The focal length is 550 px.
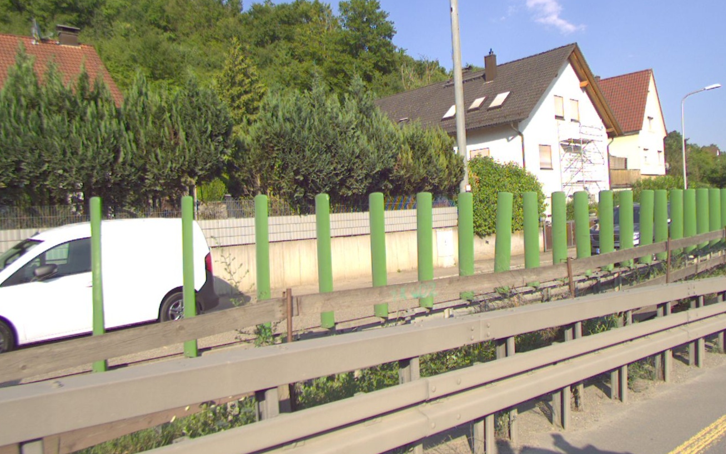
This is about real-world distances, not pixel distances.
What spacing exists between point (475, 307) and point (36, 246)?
20.0 ft

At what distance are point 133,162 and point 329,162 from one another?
4.76 meters

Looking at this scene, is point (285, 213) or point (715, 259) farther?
point (285, 213)

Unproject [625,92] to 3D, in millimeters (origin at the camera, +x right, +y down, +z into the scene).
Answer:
(22195, -10900, 47055)

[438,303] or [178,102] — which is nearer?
[438,303]

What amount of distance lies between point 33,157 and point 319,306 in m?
5.81

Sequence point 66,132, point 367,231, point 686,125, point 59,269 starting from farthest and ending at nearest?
point 686,125 > point 367,231 > point 66,132 > point 59,269

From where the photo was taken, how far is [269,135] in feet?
42.8

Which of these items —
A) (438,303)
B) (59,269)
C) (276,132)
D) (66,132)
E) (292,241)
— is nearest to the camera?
(438,303)

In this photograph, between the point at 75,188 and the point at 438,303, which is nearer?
the point at 438,303

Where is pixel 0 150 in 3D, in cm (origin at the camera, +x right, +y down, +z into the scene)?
(-628, -127, 943)

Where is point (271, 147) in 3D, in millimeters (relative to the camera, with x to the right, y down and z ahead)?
(-2224, -1858, 13401)

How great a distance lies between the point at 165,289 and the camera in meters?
8.78

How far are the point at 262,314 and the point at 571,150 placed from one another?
26.0 m

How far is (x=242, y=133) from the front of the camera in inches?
552

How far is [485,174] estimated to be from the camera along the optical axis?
19078 mm

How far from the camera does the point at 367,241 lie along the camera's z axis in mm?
15663

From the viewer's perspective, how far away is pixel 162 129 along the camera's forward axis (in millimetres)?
11353

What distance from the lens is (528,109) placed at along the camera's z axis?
27160 mm

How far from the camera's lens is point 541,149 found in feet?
96.4

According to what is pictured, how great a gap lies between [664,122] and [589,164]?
842 inches

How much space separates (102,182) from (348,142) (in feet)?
19.3

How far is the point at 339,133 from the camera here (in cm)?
1407
